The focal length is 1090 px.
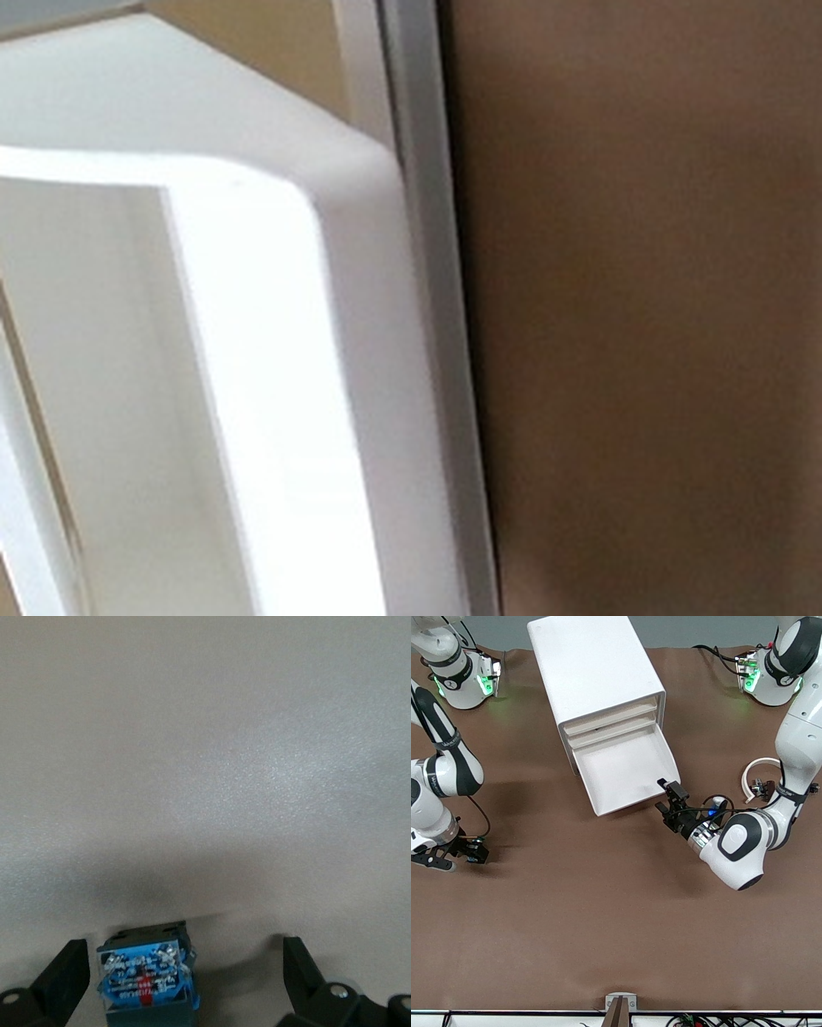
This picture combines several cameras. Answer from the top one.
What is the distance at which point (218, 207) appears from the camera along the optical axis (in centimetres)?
19.5

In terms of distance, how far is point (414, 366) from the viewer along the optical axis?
15.3cm

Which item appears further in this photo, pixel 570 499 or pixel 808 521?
pixel 570 499

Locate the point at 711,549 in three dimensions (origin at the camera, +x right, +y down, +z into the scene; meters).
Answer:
(0.066, 0.054, 0.248)

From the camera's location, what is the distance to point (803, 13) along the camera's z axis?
0.178m

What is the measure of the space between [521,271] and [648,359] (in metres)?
0.063

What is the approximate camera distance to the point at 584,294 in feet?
0.907

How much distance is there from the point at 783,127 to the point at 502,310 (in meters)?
0.148

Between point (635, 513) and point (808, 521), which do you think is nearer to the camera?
point (808, 521)

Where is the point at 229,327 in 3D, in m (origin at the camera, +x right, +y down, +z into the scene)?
(-0.045, 0.005, 0.266)

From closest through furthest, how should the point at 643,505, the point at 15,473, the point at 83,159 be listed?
the point at 83,159
the point at 643,505
the point at 15,473

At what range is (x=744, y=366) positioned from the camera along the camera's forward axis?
0.718 feet

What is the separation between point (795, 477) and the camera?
0.212 m

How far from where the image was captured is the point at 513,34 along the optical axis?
0.278m

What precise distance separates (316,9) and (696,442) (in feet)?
0.548

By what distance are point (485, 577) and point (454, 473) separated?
0.045m

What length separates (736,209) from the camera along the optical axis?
20.9 centimetres

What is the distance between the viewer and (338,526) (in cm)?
17.9

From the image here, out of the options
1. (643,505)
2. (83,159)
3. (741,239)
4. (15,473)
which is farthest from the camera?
(15,473)

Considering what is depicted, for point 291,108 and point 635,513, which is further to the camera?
point 635,513

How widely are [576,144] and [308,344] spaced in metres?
0.120

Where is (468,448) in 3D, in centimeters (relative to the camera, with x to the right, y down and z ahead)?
(1.9, 4.7, 37.1)

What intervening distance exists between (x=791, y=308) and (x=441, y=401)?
0.573ft
